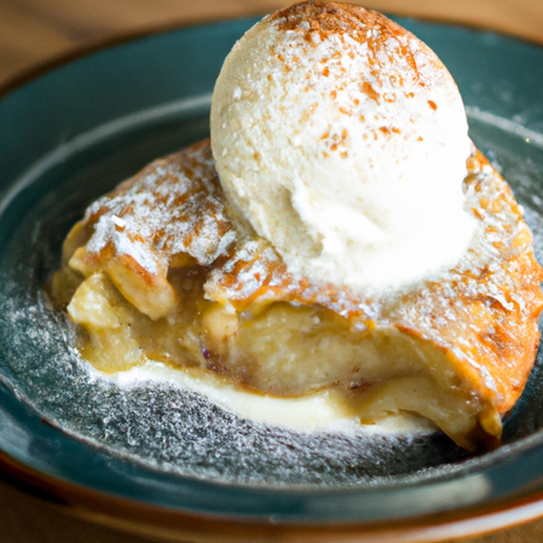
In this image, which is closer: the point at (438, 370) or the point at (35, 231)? the point at (438, 370)
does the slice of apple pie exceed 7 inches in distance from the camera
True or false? true
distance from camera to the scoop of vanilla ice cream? 10.6 inches
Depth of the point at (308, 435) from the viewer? 10.6 inches
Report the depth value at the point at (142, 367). 11.2 inches
